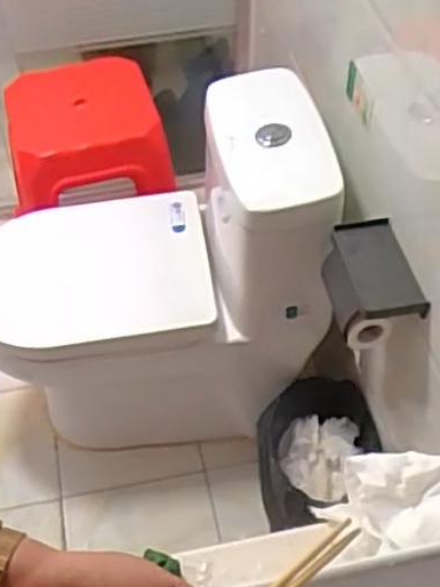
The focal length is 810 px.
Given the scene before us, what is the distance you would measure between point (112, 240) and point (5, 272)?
178 millimetres

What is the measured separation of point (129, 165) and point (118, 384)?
1.291 ft

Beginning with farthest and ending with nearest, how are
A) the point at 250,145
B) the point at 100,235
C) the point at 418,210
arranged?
1. the point at 100,235
2. the point at 250,145
3. the point at 418,210

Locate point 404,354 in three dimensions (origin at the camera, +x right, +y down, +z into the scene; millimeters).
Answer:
(273, 91, 1193)

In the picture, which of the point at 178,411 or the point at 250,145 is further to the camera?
the point at 178,411

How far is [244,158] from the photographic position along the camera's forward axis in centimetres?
115.3

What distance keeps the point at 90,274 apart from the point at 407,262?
0.52 metres

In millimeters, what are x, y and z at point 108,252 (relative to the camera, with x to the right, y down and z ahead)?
(-180, -64, 1302)

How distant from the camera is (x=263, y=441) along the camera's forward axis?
4.182ft

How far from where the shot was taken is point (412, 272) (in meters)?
0.98

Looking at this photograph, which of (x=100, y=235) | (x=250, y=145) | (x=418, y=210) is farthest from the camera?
(x=100, y=235)

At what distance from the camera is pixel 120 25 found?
5.932ft

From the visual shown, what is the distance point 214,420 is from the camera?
54.86 inches

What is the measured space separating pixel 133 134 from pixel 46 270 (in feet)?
0.97

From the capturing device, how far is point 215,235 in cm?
128.6

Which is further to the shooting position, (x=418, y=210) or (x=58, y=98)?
(x=58, y=98)

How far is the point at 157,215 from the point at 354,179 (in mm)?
375

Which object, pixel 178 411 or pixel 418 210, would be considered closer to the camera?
pixel 418 210

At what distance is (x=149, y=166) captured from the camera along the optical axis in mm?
1402

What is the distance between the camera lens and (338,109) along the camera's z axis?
119.2 centimetres

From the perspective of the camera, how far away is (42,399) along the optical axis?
145.1cm

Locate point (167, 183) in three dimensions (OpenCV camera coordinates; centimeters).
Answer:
(-9.0, -18.7, 139.5)

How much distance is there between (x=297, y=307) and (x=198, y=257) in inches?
7.47
